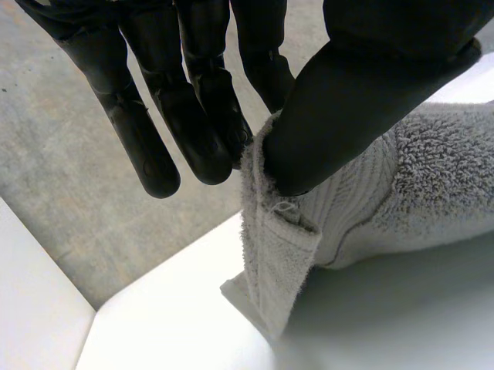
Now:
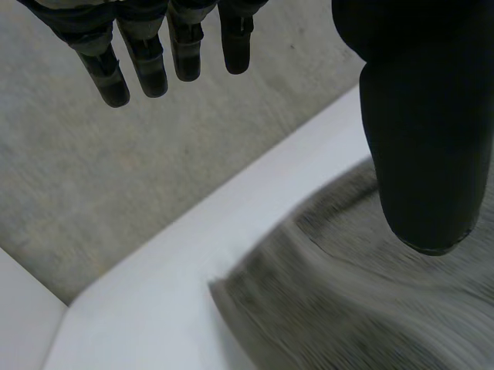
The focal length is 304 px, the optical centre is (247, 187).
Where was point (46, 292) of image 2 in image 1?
[80, 296]
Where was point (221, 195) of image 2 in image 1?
[233, 223]
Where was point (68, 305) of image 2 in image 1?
[96, 310]
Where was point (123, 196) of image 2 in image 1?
[151, 219]
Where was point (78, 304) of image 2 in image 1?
[105, 307]
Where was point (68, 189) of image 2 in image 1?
[107, 210]
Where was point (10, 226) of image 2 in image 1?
[57, 238]
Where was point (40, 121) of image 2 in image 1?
[91, 154]
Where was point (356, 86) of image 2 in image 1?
hidden
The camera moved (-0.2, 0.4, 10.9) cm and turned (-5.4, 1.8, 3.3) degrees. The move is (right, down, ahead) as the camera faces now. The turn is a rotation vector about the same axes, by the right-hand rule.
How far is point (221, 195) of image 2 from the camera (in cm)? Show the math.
In image 1: (233, 223)
Lens distortion: small
With the camera's turn undone = (233, 223) rotated by (5.4, -1.8, -3.3) degrees = (225, 195)
Parallax in x = 225 - 221 = 4 px, too small to triangulate
Depth ≈ 58.9 cm
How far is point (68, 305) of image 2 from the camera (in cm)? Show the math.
In image 1: (96, 310)
Lens distortion: small
With the camera's turn undone = (96, 310) rotated by (5.4, -1.8, -3.3) degrees = (96, 288)
Parallax in x = 96 - 68 = 28 px
Pixels from centre = 96 - 247 = -151 px
Depth = (focal length * move right - pixels from centre * move ahead) / parallax = (304 * (-0.2) - (-151) * 10.9) / 28 = (-60.8 - (-1645.9)) / 28 = 1585.1 / 28 = 56.6 cm
